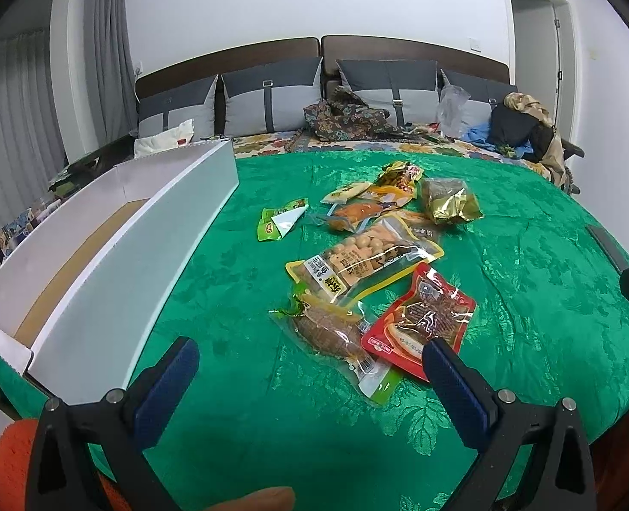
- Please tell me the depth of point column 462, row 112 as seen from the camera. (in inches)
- 44.2 in
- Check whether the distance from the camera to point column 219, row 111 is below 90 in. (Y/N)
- Y
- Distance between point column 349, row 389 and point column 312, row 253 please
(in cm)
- 17.1 cm
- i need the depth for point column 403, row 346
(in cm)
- 19.3 cm
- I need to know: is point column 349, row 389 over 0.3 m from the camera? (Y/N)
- N
